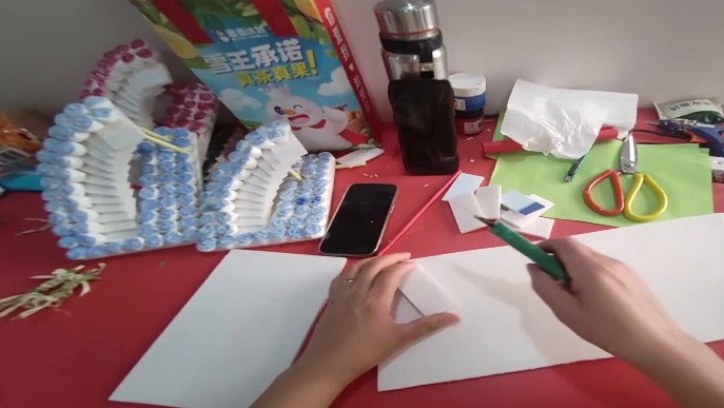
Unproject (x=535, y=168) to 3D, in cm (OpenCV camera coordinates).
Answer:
(24.9, -7.2, 43.7)

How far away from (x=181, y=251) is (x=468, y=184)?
378mm

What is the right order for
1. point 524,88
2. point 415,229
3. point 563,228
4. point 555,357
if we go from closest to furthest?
point 555,357 → point 563,228 → point 415,229 → point 524,88

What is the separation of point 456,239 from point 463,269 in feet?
0.181

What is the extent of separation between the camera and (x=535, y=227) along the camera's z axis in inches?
14.12

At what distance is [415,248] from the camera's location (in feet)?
1.307

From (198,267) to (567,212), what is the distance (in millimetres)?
469

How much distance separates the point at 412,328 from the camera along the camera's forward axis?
299 mm

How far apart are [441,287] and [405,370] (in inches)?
4.11

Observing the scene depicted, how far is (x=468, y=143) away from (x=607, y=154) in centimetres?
22.2

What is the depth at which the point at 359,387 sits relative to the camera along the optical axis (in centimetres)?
29.6

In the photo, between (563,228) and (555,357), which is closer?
(555,357)

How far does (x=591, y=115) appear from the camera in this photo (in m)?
0.419

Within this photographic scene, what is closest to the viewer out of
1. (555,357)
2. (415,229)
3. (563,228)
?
(555,357)

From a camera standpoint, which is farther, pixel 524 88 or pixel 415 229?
pixel 524 88

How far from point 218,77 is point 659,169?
0.590 metres

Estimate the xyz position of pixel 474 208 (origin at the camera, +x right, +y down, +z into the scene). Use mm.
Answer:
(141, 8, 403)

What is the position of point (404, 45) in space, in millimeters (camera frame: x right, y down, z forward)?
(50, -242, 391)

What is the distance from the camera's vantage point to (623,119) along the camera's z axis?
413 millimetres

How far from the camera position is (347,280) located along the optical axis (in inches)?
13.66

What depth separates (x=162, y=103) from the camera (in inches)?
23.09

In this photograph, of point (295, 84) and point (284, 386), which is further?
point (295, 84)

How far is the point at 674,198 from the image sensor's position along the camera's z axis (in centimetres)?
32.6
